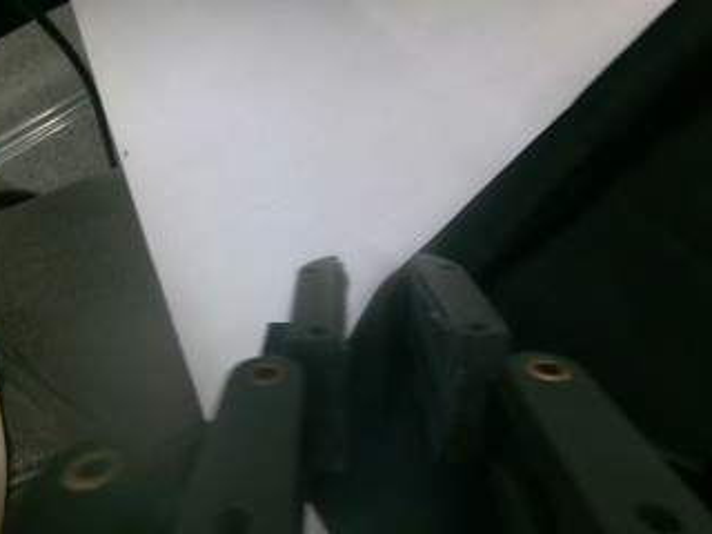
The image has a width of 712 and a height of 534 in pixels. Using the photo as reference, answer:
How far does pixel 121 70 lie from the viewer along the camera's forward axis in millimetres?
184

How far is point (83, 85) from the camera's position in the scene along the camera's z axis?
3.893ft

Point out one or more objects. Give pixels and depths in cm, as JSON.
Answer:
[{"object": "cloth hem", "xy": [379, 368], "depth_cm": 10.1}]

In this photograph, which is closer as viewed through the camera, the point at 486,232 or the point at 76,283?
the point at 486,232

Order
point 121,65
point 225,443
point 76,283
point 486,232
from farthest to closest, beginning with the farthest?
point 76,283
point 121,65
point 486,232
point 225,443

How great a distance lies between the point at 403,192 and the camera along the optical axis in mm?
143

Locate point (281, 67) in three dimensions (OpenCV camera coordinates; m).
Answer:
(-0.027, -0.071, 0.171)

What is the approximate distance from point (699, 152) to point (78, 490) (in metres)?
0.177

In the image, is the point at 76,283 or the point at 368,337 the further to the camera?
the point at 76,283

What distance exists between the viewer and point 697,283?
11.9cm

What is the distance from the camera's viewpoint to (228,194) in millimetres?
151

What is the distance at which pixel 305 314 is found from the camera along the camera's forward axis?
83mm

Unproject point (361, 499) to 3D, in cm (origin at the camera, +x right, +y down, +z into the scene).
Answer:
(0.1, 4.4, 9.2)

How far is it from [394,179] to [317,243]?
31 mm

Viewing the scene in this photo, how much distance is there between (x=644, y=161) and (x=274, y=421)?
14.4cm

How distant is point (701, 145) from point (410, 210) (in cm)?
9.4

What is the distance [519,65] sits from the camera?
158 millimetres

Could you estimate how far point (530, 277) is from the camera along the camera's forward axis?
0.128m
